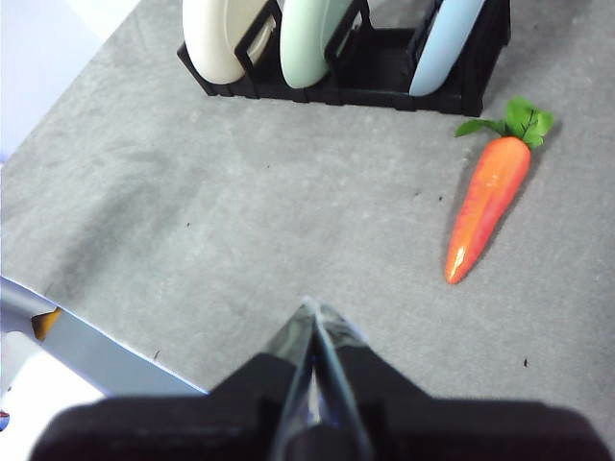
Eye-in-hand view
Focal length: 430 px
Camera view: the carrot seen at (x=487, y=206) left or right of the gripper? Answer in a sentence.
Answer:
I'd say right.
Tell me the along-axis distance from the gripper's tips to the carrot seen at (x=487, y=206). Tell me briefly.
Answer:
About 23.8 cm along the axis.
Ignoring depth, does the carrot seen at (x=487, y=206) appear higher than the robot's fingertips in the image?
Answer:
Yes.
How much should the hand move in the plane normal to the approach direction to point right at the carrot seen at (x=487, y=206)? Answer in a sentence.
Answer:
The gripper should go 14.8 cm to the right and 4.3 cm down.
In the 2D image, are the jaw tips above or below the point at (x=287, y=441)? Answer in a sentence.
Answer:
The jaw tips appear above the point at (x=287, y=441) in the 2D image.
